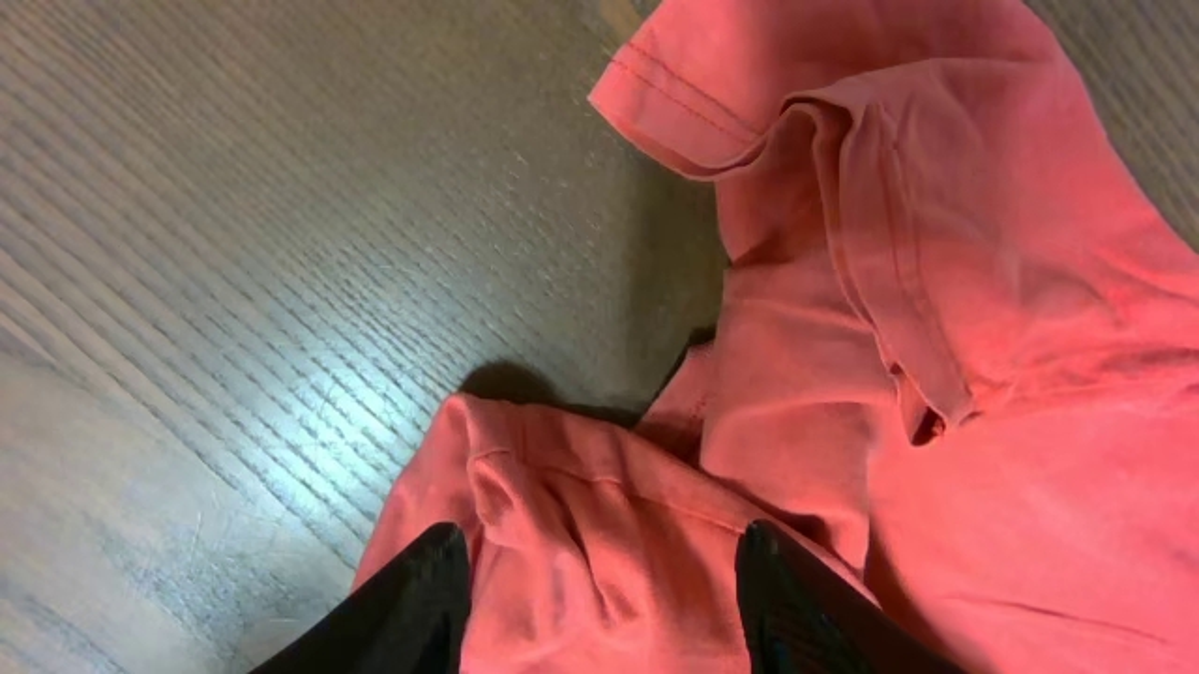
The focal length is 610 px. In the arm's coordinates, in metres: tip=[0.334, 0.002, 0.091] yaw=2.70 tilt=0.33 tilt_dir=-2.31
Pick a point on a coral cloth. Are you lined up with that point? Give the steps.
Coral cloth: pixel (930, 409)
Where the gripper would land: (570, 406)
Error right in the image ≈ 0.101 m
Error up in the image ≈ 0.004 m
Image right, in the arm's axes = (cos(yaw), sin(yaw)) = (cos(2.70), sin(2.70)) = (-0.904, 0.427)
Image up, in the arm's axes = (-sin(yaw), cos(yaw)) = (-0.427, -0.904)
Move = error right × image right + error up × image up = 0.101 × (-0.904, 0.427) + 0.004 × (-0.427, -0.904) = (-0.093, 0.040) m
Goal = tip + move = (0.334, 0.002) + (-0.093, 0.040) = (0.241, 0.042) m
Distance to move = √((-0.093)² + 0.040²) = 0.101 m
Lined up (within 0.02 m)? 0.101 ≥ 0.02, so no
